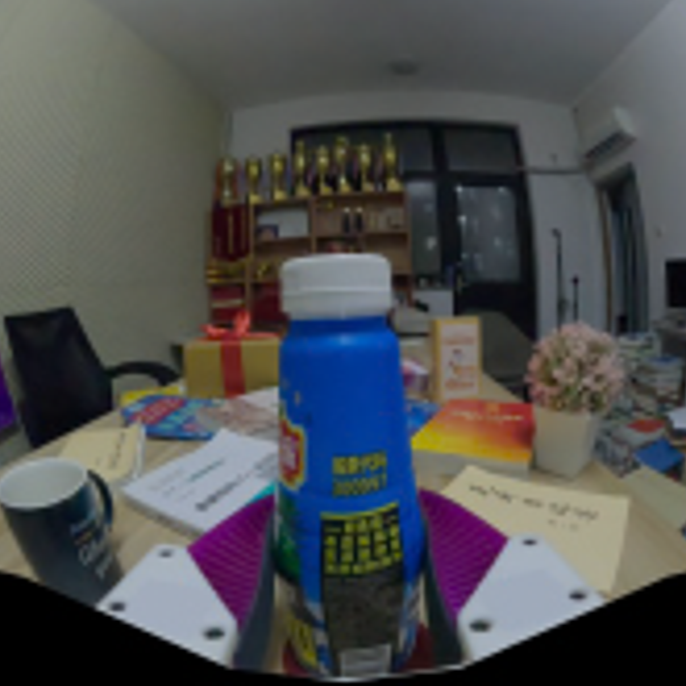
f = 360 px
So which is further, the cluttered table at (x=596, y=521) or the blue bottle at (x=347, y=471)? The cluttered table is further away.
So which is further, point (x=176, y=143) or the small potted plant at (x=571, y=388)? Point (x=176, y=143) is further away.
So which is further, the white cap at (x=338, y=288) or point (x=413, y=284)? Point (x=413, y=284) is further away.
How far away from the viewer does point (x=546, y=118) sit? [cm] Somewhere near 286.5 cm.
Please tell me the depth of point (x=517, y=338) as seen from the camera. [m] Looks like 2.627 m.
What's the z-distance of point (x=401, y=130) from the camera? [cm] Around 315.4 cm.
